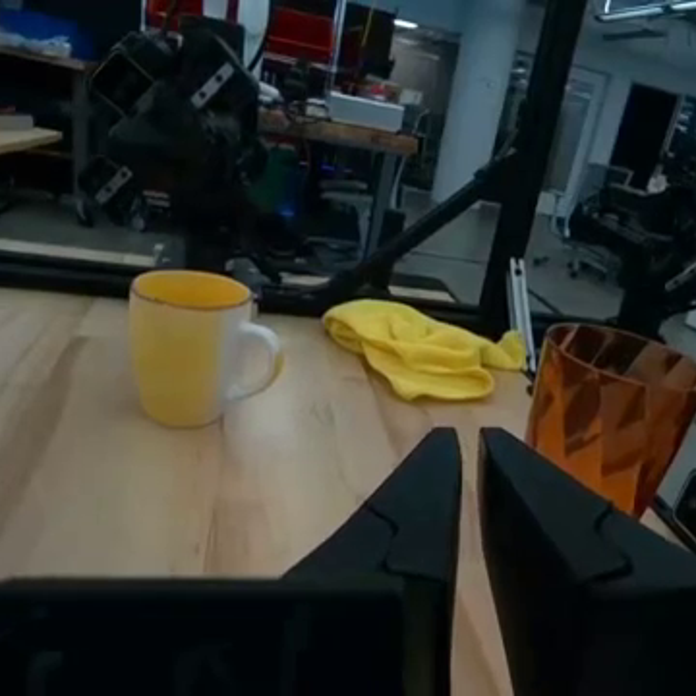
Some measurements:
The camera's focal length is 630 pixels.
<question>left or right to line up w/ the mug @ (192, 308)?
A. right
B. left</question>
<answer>B.</answer>
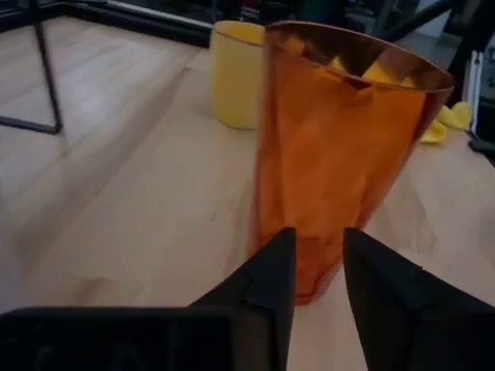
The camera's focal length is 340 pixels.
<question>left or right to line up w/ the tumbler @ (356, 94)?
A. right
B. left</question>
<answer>A.</answer>
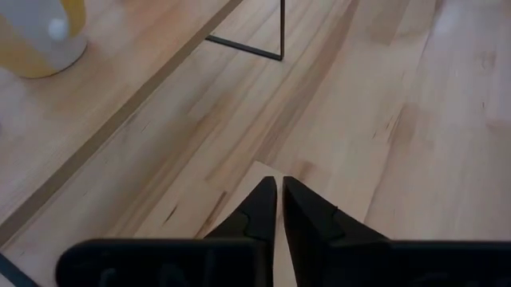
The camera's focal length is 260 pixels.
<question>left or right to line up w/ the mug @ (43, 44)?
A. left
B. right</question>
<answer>A.</answer>
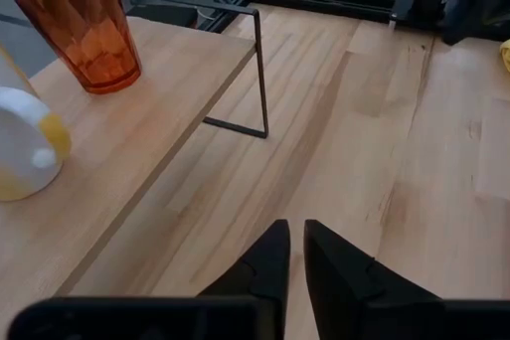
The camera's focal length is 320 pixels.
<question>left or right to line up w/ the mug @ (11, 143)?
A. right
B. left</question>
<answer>B.</answer>
